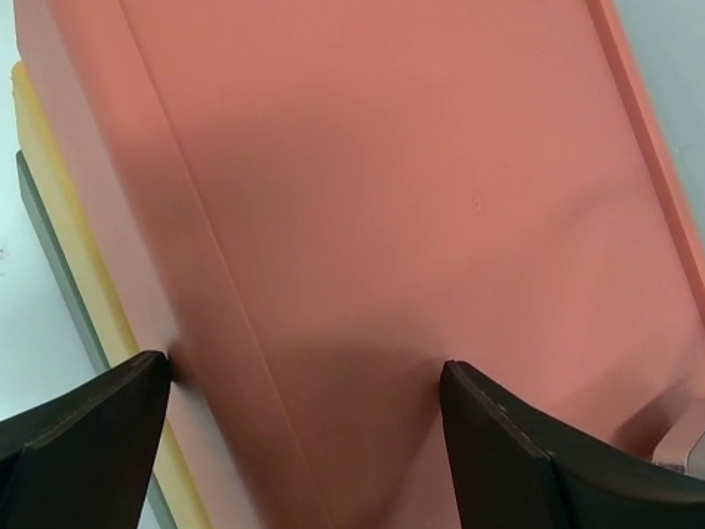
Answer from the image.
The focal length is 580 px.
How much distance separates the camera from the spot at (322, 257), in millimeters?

Approx. 133 mm

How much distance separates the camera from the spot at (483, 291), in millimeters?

Approx. 156 mm

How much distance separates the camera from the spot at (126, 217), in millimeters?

Approx. 118 mm

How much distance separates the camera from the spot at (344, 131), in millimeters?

Approx. 142 mm

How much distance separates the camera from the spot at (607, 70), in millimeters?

Approx. 201 mm

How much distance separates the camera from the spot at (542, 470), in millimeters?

Approx. 80 mm

